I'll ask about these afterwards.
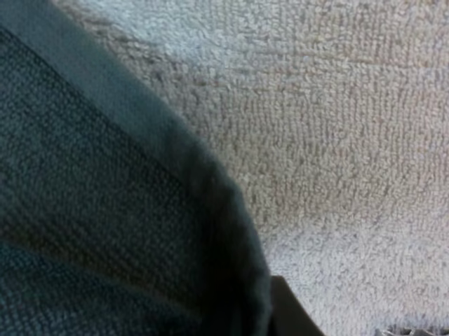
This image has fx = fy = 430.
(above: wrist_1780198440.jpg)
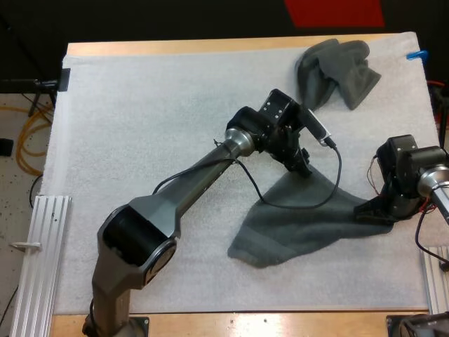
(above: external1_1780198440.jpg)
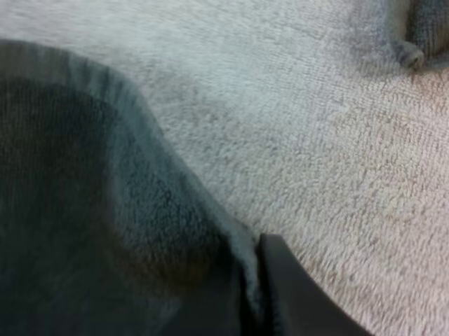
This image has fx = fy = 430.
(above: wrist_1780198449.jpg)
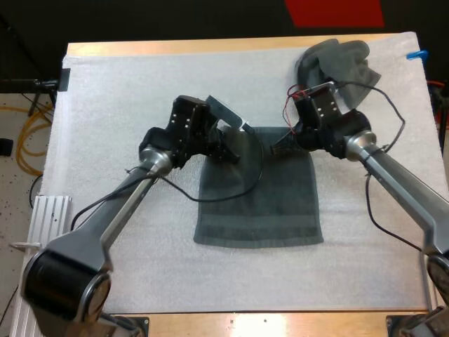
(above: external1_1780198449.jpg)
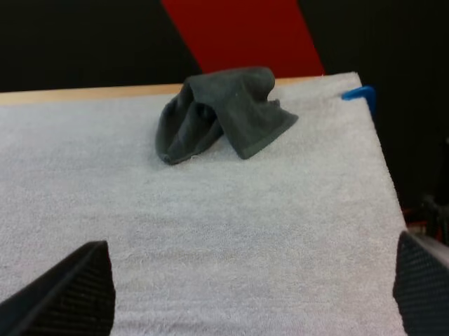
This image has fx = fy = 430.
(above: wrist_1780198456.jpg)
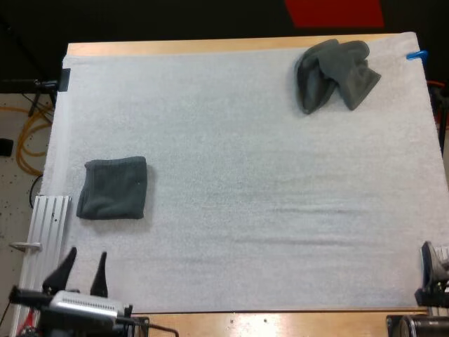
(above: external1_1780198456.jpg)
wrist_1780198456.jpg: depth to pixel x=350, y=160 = 58.8 centimetres
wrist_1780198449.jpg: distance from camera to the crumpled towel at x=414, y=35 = 20.4 centimetres
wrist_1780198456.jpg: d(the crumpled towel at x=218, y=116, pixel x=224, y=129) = 2.1 centimetres
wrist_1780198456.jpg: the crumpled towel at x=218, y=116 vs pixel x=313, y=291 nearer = pixel x=313, y=291
